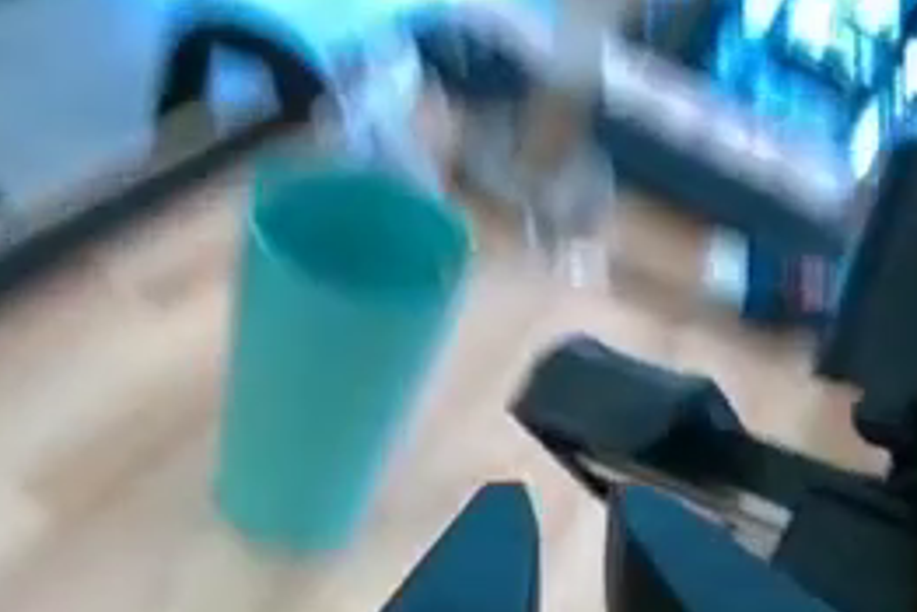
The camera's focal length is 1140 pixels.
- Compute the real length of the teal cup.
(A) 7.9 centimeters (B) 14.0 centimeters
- (B) 14.0 centimeters
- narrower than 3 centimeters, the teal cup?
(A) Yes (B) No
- (B) No
